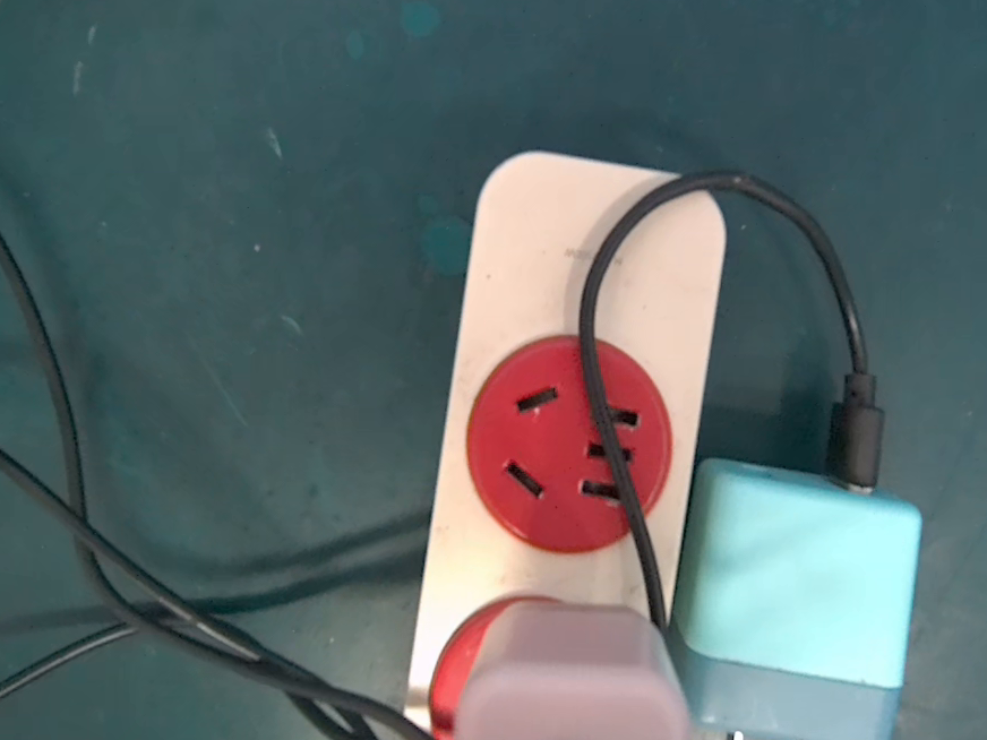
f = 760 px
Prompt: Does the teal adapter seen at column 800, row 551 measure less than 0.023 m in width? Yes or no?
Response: no

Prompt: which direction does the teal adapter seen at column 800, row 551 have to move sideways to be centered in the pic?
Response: left

